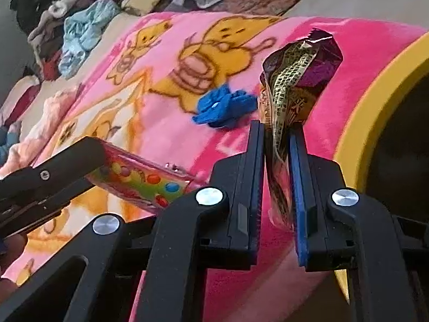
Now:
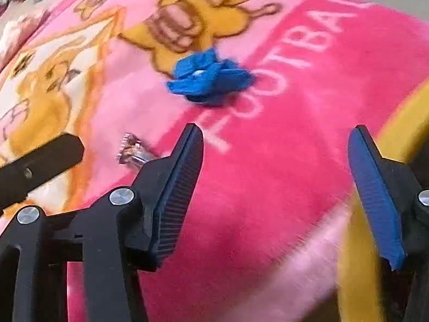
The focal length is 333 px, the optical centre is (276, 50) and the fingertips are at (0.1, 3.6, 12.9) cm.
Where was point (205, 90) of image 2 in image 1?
[221, 116]
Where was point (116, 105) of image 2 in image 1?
[155, 146]
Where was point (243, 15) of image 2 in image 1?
[247, 53]
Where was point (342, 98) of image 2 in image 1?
[331, 100]
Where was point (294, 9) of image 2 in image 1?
[286, 39]
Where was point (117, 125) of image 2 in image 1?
[159, 160]
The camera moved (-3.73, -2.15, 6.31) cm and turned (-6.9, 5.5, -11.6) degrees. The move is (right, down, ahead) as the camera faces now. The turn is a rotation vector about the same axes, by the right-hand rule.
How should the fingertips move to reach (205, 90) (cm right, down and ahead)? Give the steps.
Same point in image 1: (221, 116)
Lens distortion: small
Without the rotation = (221, 116) rotated by (6.9, -5.5, 11.6) degrees = (180, 61)
Shift in y = 61 − 90 = -29 px
Pixels from centre = 61 − 50 = 11 px
Depth = (focal length × move down − pixels from centre × move ahead) ÷ shift = (333 × (-2.15) − 11 × 6.31) ÷ (-29) = (-715.95 − 69.41) ÷ (-29) = -785.36 ÷ (-29) = 27.1 cm
Right of the camera ≈ -5.9 cm
Down from the camera ≈ 3.4 cm
Offset = (right, down, depth) − fingertips = (-5.9, 3.4, 27.1) − (0.1, 3.6, 12.9) = (-6.0, -0.2, 14.2) cm
Between the fingers? no
